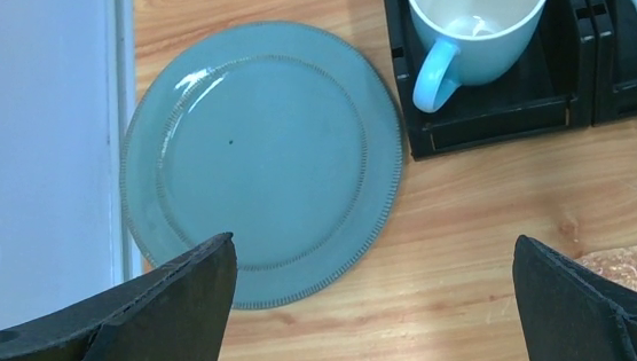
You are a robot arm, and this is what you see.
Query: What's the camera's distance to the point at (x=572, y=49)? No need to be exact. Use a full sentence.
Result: The depth of the point at (x=572, y=49) is 11 inches.
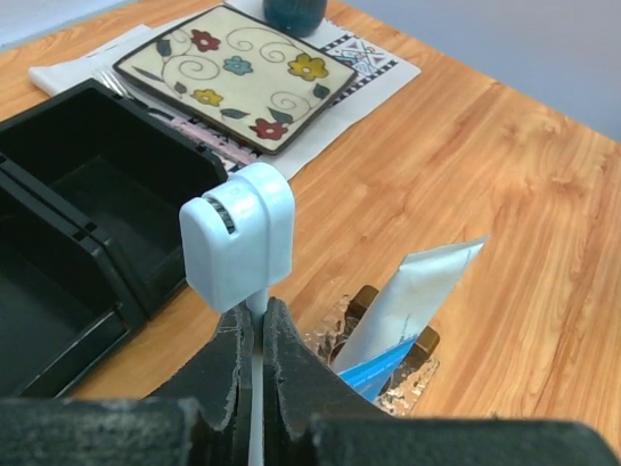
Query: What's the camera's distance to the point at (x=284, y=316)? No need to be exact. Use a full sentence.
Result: The depth of the point at (x=284, y=316) is 5 inches.
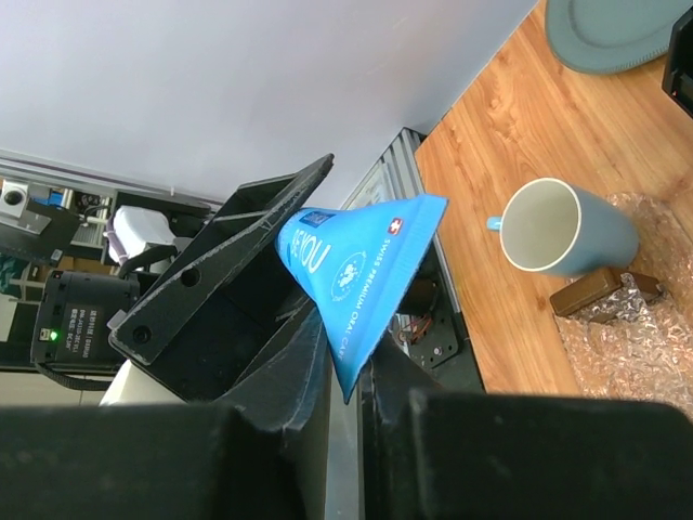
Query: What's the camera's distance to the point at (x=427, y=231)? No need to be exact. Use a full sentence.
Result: The depth of the point at (x=427, y=231) is 4 inches.
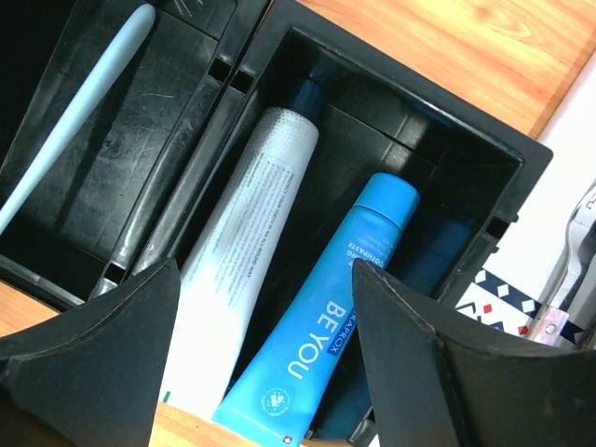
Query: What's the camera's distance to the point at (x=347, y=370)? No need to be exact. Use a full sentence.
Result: The depth of the point at (x=347, y=370) is 8 inches.
